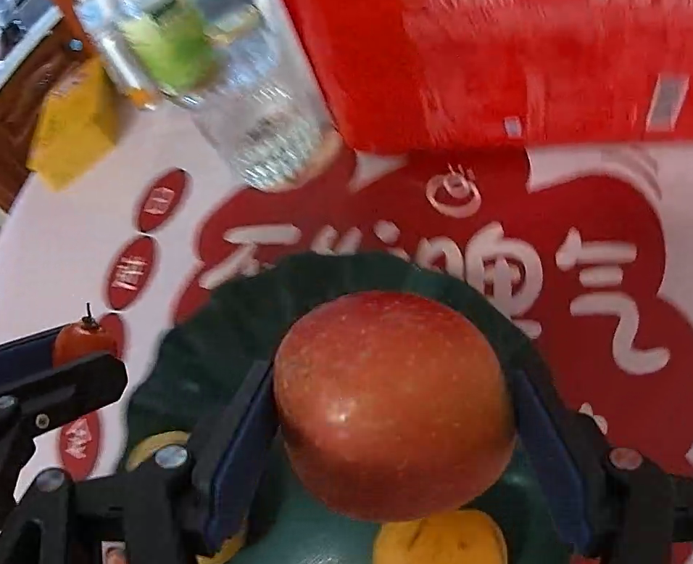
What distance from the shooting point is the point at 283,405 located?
0.110m

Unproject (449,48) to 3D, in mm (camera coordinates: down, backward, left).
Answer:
(-116, -195, -50)

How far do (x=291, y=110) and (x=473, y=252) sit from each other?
0.494 ft

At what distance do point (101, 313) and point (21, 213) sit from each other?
0.870 feet

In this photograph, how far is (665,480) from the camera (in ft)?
0.205

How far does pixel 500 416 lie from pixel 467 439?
0.041ft

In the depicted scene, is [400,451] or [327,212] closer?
[400,451]

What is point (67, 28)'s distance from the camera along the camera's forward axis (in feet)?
3.429

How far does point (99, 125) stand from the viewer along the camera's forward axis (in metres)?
0.390

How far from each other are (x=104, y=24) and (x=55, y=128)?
131mm

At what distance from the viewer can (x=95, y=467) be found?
9.91 inches

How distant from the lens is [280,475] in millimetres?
210

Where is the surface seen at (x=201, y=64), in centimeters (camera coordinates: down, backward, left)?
(-19.6, -36.0, 13.9)

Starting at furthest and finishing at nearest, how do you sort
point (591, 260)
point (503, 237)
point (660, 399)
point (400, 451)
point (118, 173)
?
point (118, 173) → point (503, 237) → point (591, 260) → point (660, 399) → point (400, 451)

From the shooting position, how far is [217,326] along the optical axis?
24.4 centimetres

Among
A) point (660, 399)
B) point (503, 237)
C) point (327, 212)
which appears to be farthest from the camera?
point (327, 212)

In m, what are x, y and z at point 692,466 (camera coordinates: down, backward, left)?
(0.095, -0.154, -0.165)

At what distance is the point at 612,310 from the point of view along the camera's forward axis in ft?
0.664

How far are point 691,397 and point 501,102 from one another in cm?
19.2

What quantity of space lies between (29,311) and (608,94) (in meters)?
0.494

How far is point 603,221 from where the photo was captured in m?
0.225

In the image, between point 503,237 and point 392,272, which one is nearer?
point 392,272

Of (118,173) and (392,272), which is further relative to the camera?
(118,173)
